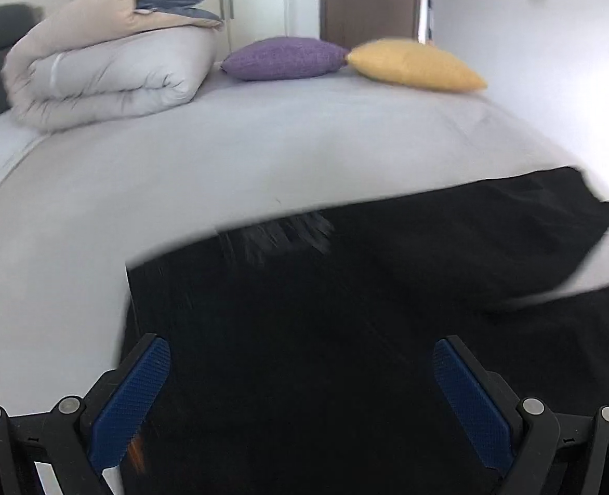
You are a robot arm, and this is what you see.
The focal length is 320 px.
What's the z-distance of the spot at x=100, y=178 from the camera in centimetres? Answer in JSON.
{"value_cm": 61.7}
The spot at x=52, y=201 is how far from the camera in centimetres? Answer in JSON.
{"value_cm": 56.5}
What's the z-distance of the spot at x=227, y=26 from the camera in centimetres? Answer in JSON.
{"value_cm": 231.2}
